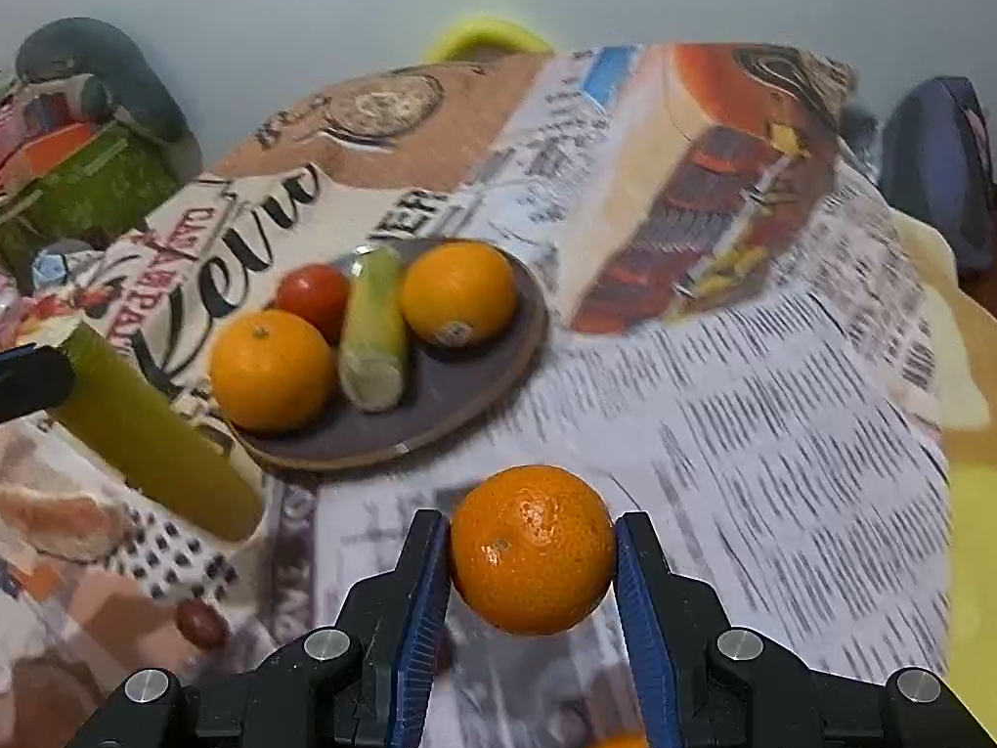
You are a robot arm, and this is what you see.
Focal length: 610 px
Q: How wide is the mandarin where the fingers would close on it in m? Number only.
A: 0.031
Q: What's the camera's distance to the mandarin in m? Number only.
A: 0.105
Q: What's the camera's distance to the tablecloth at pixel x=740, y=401 in m? Number only.
A: 0.275
Q: Find the real distance, not the image one, between the mandarin at pixel x=532, y=548 and the tablecloth. Report lengths in m. Number only.
A: 0.199
